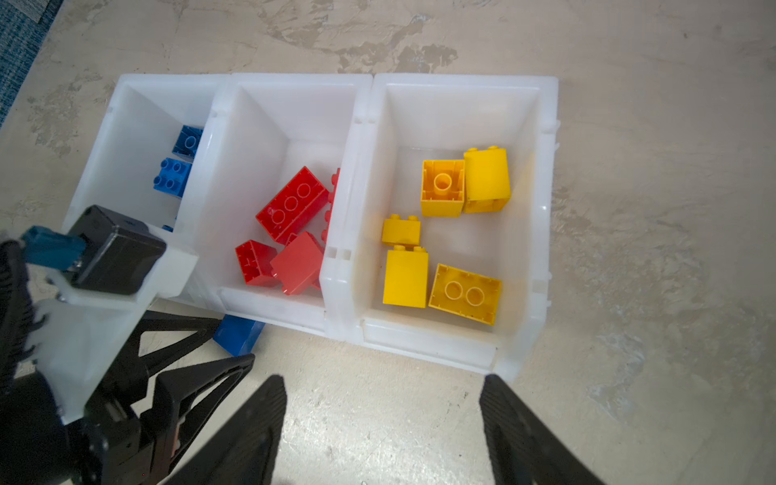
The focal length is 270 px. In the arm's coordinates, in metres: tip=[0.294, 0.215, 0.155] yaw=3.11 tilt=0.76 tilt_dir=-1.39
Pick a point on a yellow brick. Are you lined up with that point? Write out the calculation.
Yellow brick: pixel (464, 294)
Spot straight below the gripper: (411, 356)
Error right in the image ≈ 0.042 m
Error up in the image ≈ 0.041 m
Image right, in the arm's axes = (cos(yaw), sin(yaw)) = (cos(3.11), sin(3.11)) = (-1.000, 0.032)
Image up, in the arm's axes = (-sin(yaw), cos(yaw)) = (-0.032, -1.000)
Move = error right × image right + error up × image up = 0.042 × (-1.000, 0.032) + 0.041 × (-0.032, -1.000) = (-0.043, -0.040) m
Target = tip + move = (0.294, 0.215) + (-0.043, -0.040) = (0.251, 0.175) m
Length of the move = √((-0.043)² + (-0.040)²) = 0.059 m
Lined up (within 0.02 m)? 0.059 ≥ 0.02, so no
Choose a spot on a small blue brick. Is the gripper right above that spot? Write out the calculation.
Small blue brick: pixel (171, 180)
Spot straight below the gripper: (411, 356)
Error right in the image ≈ -0.222 m
Error up in the image ≈ 0.144 m
Image right, in the arm's axes = (cos(yaw), sin(yaw)) = (cos(3.11), sin(3.11)) = (-1.000, 0.032)
Image up, in the arm's axes = (-sin(yaw), cos(yaw)) = (-0.032, -1.000)
Move = error right × image right + error up × image up = -0.222 × (-1.000, 0.032) + 0.144 × (-0.032, -1.000) = (0.217, -0.151) m
Target = tip + move = (0.294, 0.215) + (0.217, -0.151) = (0.511, 0.064) m
Length of the move = √(0.217² + (-0.151)²) = 0.264 m
Lined up (within 0.02 m)? 0.264 ≥ 0.02, so no
